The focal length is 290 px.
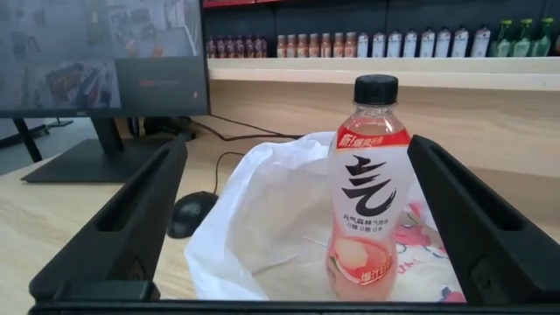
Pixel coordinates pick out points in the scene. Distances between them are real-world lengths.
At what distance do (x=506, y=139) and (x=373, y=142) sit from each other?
0.392 meters

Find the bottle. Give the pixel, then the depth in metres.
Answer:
[367, 218], 0.218 metres

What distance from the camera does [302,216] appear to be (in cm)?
39.0

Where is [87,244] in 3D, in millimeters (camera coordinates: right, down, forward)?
(-47, 21, 70)

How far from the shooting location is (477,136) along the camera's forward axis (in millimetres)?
467

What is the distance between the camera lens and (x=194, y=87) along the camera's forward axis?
19.57 inches

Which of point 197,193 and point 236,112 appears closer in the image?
point 197,193

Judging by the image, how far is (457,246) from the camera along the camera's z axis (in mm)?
89

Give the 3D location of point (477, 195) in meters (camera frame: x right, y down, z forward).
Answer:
(0.062, 0.012, 0.088)

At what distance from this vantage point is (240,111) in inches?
24.87

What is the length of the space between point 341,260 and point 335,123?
0.344 metres

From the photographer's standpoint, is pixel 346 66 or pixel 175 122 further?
pixel 175 122

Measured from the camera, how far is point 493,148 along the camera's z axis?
464 millimetres

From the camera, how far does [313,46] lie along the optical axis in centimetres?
176.0

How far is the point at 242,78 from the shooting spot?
0.485 meters

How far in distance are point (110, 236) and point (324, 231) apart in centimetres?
32.2

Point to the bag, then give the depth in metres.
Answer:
(262, 228), 0.333 metres

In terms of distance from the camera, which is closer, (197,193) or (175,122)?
(197,193)

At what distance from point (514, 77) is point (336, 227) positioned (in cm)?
29.1
